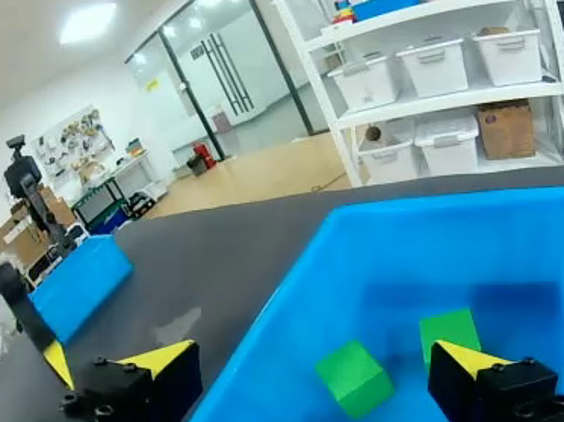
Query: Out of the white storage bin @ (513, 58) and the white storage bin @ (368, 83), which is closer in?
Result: The white storage bin @ (513, 58)
